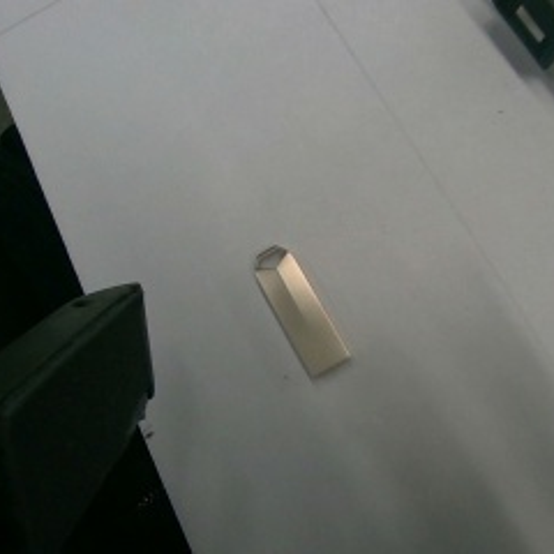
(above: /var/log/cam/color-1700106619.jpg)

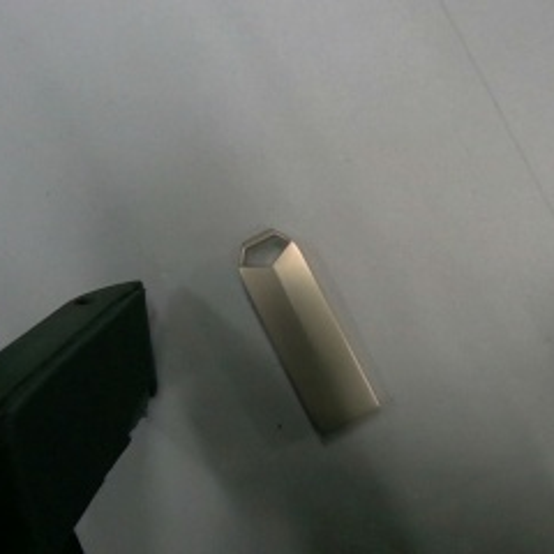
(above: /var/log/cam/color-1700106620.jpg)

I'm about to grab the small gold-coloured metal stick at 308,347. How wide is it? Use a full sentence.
Measured across, the small gold-coloured metal stick at 308,347 comes to 1.3 cm.
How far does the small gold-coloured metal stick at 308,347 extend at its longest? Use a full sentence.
Physically, the small gold-coloured metal stick at 308,347 is about 4.0 cm in length.
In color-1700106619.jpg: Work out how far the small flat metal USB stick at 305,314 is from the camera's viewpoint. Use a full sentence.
The camera sees the small flat metal USB stick at 305,314 at a depth of 14.3 cm.
